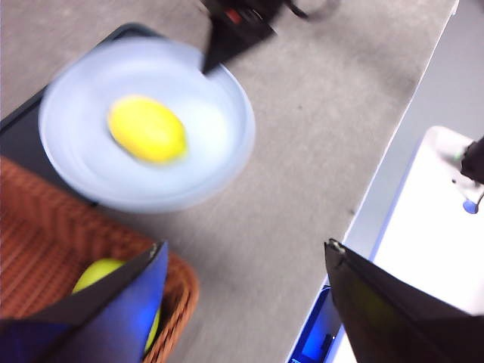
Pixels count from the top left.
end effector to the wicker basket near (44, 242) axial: 19.2 cm.
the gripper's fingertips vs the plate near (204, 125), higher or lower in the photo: Lower.
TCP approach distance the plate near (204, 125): 28.5 cm.
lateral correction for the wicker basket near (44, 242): Left.
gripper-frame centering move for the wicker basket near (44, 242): Left by 20.6 cm, down by 10.9 cm.
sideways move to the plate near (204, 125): Left by 5.1 cm.
